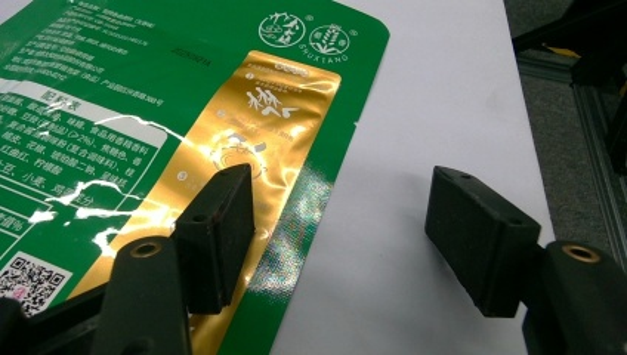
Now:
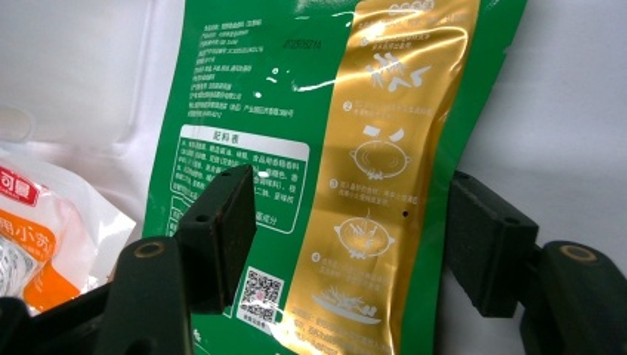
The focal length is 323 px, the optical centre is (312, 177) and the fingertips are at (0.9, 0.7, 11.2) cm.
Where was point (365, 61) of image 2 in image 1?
[247, 88]
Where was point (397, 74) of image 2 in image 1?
[271, 105]
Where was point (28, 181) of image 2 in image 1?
out of view
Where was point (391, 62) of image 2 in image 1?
[269, 97]
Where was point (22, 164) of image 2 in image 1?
out of view
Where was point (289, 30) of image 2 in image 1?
[182, 42]
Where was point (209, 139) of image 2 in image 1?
[32, 96]
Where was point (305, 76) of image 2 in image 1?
[186, 79]
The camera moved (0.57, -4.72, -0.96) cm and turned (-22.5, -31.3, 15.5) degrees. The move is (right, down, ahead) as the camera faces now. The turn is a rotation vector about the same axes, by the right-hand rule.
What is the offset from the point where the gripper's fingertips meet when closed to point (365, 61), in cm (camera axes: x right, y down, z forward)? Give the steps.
Match in image 1: (247, 88)
Lens distortion: small
Corrected for the turn = (247, 88) rotated by (22.5, 31.3, -15.5) degrees = (386, -79)
Shift in y = -79 − 61 = -140 px
Pixels from centre = -79 − 177 = -256 px
Depth = (focal length × move down − pixels from centre × move ahead) ÷ shift = (323 × (-4.72) − (-256) × (-0.96)) ÷ (-140) = (-1524.56 − 245.76) ÷ (-140) = -1770.32 ÷ (-140) = 12.6 cm
Right of the camera = (x − centre x) × depth ÷ focal length = (365 − 312) × 12.6 ÷ 323 = 2.1 cm
Down from the camera = (y − centre y) × depth ÷ focal length = (61 − 177) × 12.6 ÷ 323 = -4.5 cm
Offset = (right, down, depth) − fingertips = (2.1, -4.5, 12.6) − (0.9, 0.7, 11.2) = (1.2, -5.2, 1.4) cm
Between the fingers? no
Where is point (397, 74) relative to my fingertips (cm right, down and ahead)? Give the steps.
Match in image 1: (271, 105)
Lens distortion: small
Corrected for the turn = (271, 105) rotated by (22.5, 31.3, -15.5) degrees = (421, -73)
Shift in y = -73 − 74 = -147 px
Pixels from centre = -73 − 177 = -250 px
Depth = (focal length × move down − pixels from centre × move ahead) ÷ shift = (323 × (-4.72) − (-250) × (-0.96)) ÷ (-147) = (-1524.56 − 240) ÷ (-147) = -1764.56 ÷ (-147) = 12.0 cm
Right of the camera = (x − centre x) × depth ÷ focal length = (397 − 312) × 12.0 ÷ 323 = 3.2 cm
Down from the camera = (y − centre y) × depth ÷ focal length = (74 − 177) × 12.0 ÷ 323 = -3.8 cm
Offset = (right, down, depth) − fingertips = (3.2, -3.8, 12.0) − (0.9, 0.7, 11.2) = (2.3, -4.5, 0.8) cm
Between the fingers? no
